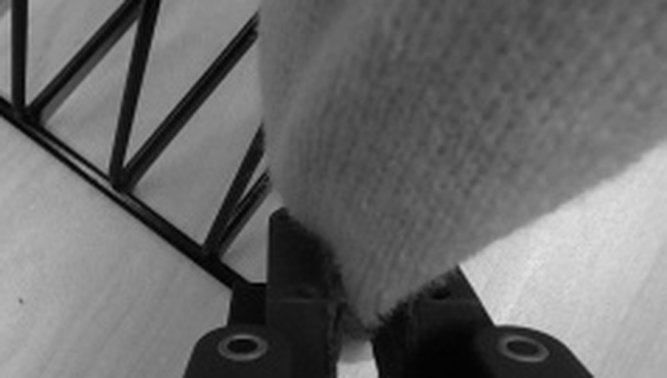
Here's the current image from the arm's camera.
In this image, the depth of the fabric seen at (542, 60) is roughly 62 millimetres.
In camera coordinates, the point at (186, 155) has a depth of 171 millimetres.
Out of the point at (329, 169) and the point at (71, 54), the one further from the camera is the point at (71, 54).
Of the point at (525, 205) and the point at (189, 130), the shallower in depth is the point at (525, 205).
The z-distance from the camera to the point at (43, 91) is 167 millimetres.
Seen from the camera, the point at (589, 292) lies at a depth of 180 millimetres.
